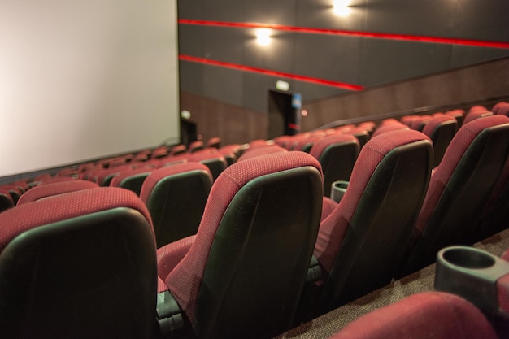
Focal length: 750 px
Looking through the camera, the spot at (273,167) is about 2.2 meters away.
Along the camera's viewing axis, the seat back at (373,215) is 2.6 meters out.
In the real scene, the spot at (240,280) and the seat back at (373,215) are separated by 0.5 meters, point to point.
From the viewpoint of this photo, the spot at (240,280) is 2.4 meters away.
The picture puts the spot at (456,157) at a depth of 2.8 meters.
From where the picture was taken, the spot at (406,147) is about 2.5 meters away.
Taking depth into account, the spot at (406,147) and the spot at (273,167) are 0.5 meters apart.
